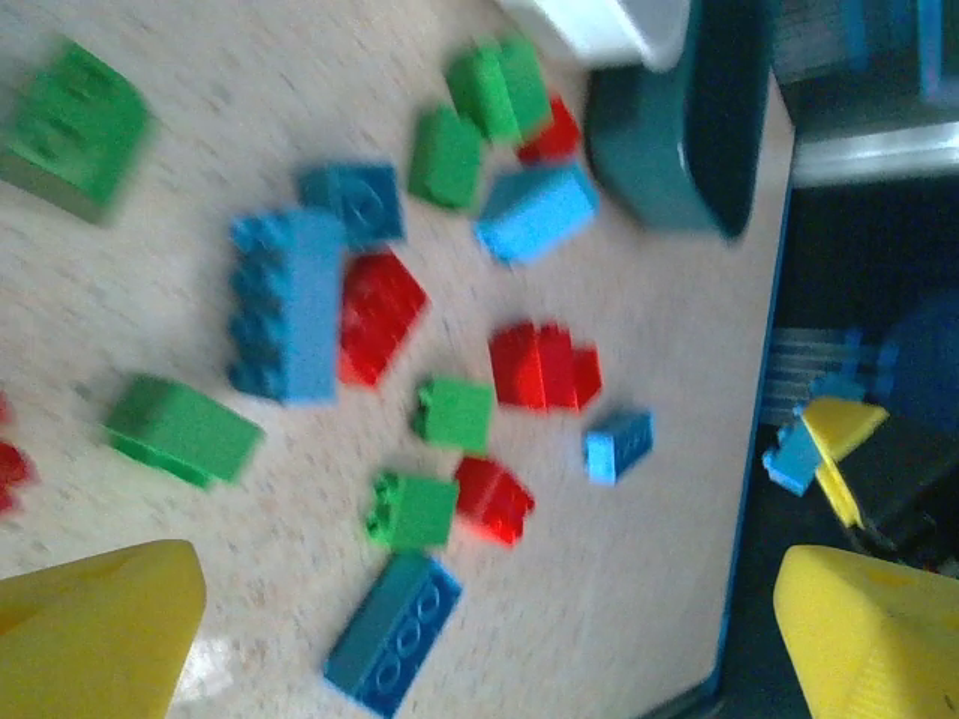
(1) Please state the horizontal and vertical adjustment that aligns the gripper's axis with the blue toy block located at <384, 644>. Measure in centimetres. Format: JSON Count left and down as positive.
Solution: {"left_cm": 4.2, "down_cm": 13.8}
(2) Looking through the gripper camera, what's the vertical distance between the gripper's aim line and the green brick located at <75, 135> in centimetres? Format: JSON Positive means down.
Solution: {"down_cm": -5.8}
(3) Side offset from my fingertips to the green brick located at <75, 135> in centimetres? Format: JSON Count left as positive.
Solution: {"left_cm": 9.9}
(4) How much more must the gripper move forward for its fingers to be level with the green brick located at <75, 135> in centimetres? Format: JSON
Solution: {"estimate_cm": 7.7}
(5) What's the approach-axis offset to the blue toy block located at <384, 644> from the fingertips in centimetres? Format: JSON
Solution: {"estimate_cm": 8.9}
